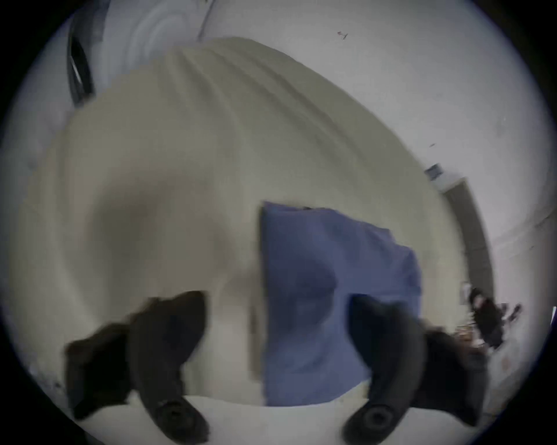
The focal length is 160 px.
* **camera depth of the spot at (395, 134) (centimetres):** 76
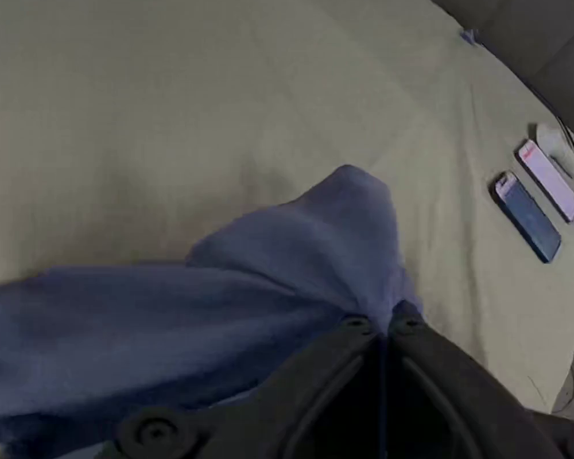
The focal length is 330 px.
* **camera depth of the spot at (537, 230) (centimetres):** 37
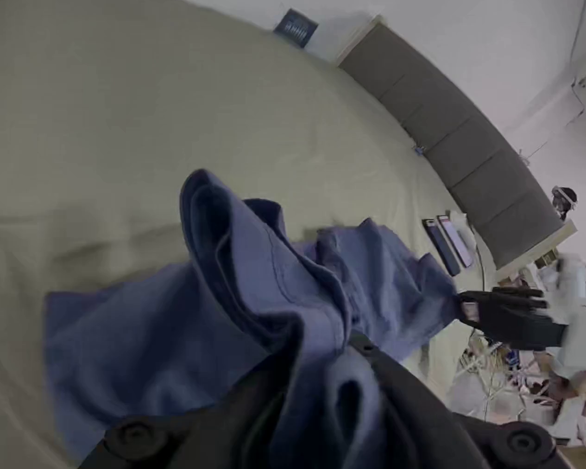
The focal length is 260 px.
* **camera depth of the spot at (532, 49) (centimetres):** 141
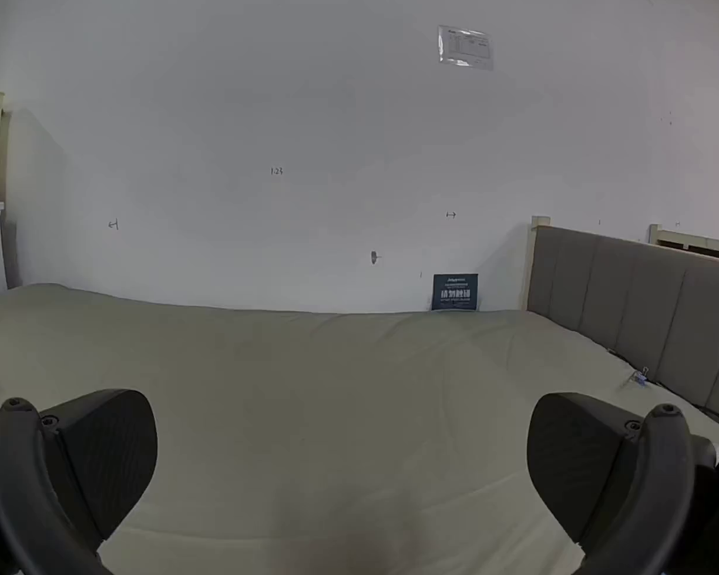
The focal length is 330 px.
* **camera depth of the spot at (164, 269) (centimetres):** 106
